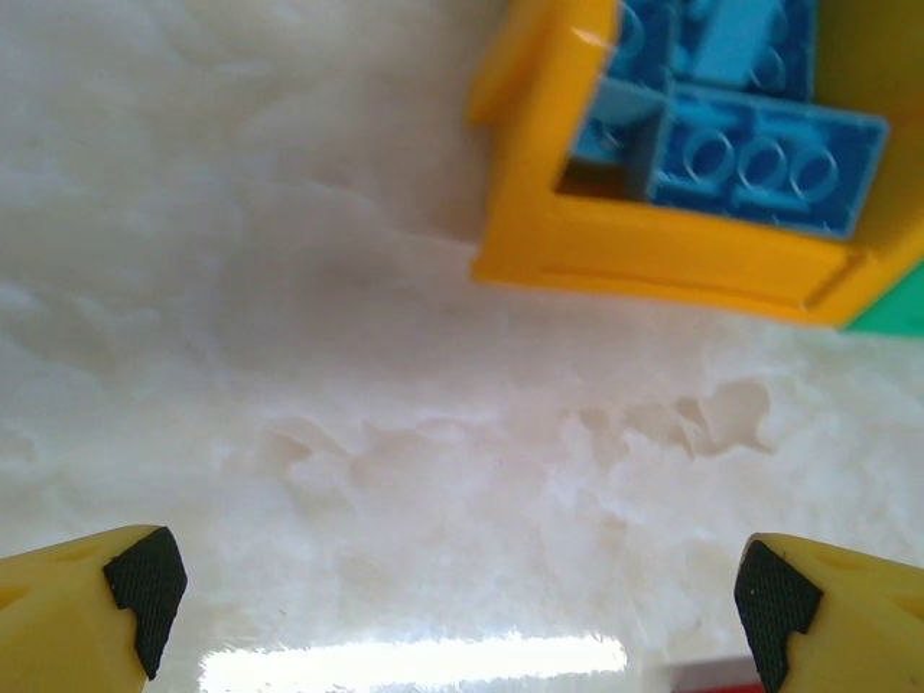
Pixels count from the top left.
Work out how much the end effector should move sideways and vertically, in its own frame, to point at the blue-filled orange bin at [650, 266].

The sideways and vertical offset from the gripper's axis to the blue-filled orange bin at [650, 266] is 5 cm to the right and 3 cm up.

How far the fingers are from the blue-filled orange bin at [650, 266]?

The fingertips are 9 cm from the blue-filled orange bin at [650, 266].

